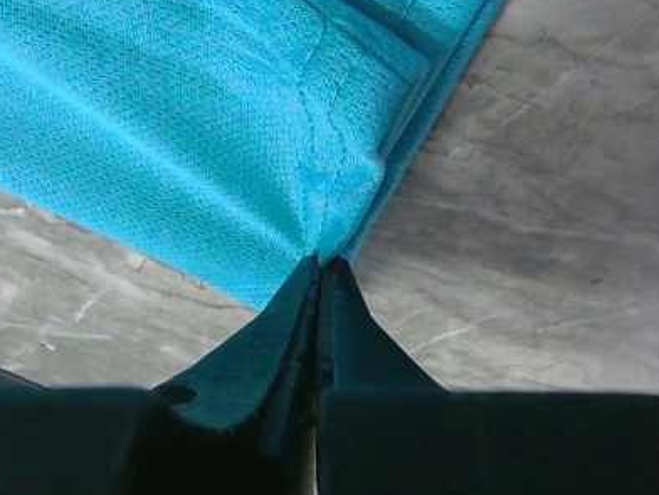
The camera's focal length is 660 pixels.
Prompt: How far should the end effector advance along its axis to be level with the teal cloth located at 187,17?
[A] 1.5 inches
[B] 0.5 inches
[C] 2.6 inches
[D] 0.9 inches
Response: B

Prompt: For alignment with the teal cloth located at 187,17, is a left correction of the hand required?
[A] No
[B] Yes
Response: B

